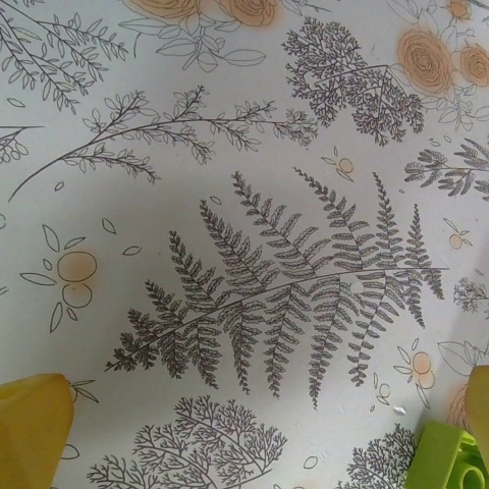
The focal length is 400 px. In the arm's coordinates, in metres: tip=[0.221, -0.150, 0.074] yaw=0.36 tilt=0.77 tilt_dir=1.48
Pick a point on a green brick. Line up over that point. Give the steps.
Green brick: at (450, 464)
Spot straight below the gripper: (203, 371)
Error right in the image ≈ 0.095 m
Error up in the image ≈ -0.038 m
Image right, in the arm's axes = (cos(yaw), sin(yaw)) = (cos(0.36), sin(0.36)) = (0.936, 0.352)
Image up, in the arm's axes = (-sin(yaw), cos(yaw)) = (-0.352, 0.936)
Move = error right × image right + error up × image up = 0.095 × (0.936, 0.352) + (-0.038) × (-0.352, 0.936) = (0.102, -0.002) m
New position = tip + move = (0.221, -0.150) + (0.102, -0.002) = (0.323, -0.152) m
Distance to move = √(0.102² + (-0.002)²) = 0.102 m
Lined up to begin with (within 0.02 m)? 0.102 ≥ 0.02, so no
